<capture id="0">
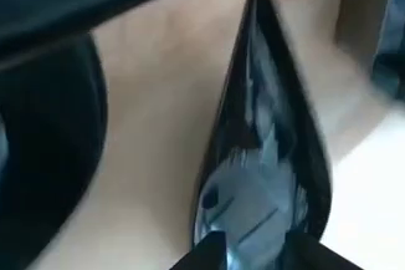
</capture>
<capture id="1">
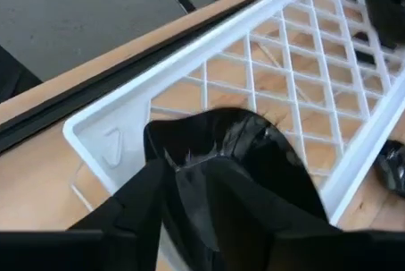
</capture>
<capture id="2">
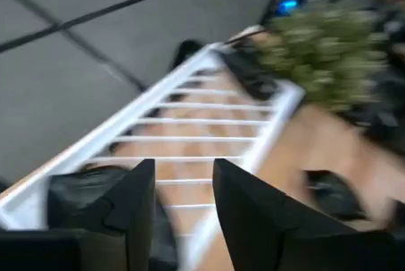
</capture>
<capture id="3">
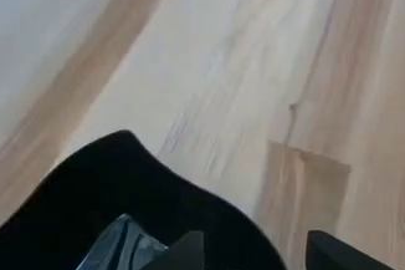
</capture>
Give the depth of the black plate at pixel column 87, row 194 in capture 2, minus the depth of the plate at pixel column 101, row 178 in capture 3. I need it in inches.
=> 1.7 inches
